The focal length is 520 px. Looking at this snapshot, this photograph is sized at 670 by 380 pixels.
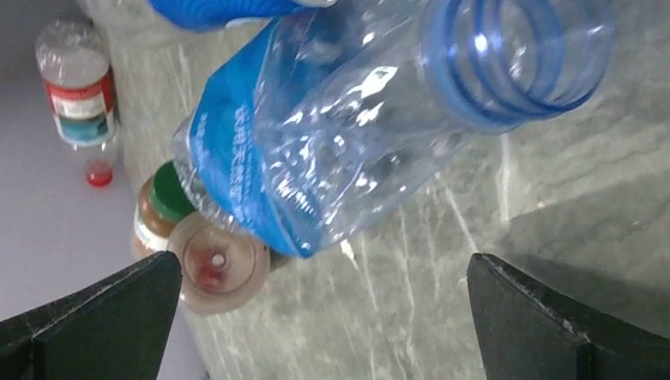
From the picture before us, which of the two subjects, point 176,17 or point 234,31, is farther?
point 234,31

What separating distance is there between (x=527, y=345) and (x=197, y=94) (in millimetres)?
288

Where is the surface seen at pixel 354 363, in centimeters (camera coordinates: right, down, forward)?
(1.0, 9.1, 27.0)

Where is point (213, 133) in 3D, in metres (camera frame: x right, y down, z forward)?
(-0.044, -0.021, 0.191)

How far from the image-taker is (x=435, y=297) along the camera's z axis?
189 mm

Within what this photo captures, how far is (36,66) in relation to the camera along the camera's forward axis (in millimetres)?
558

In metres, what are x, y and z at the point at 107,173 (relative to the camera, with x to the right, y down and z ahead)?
(-0.291, -0.021, 0.669)

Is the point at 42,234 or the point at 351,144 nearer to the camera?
the point at 351,144

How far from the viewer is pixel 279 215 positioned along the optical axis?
175 millimetres

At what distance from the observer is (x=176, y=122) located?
40.4 centimetres

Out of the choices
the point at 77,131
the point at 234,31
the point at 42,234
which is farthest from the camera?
the point at 42,234

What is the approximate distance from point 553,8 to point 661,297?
0.070 meters

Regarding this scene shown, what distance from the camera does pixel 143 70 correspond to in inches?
17.23

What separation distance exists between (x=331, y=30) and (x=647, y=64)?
0.087m

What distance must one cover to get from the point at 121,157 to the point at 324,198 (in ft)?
1.851

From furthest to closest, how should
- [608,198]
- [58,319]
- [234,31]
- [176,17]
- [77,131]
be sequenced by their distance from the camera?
[77,131], [234,31], [176,17], [608,198], [58,319]

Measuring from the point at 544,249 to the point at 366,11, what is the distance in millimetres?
85

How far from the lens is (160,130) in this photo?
457 mm

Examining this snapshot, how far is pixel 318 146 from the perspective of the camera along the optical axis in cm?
15.1

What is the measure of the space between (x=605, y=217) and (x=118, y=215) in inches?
26.22

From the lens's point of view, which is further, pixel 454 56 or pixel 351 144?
pixel 351 144

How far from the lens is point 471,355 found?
182 mm

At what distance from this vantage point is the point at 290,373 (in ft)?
1.217
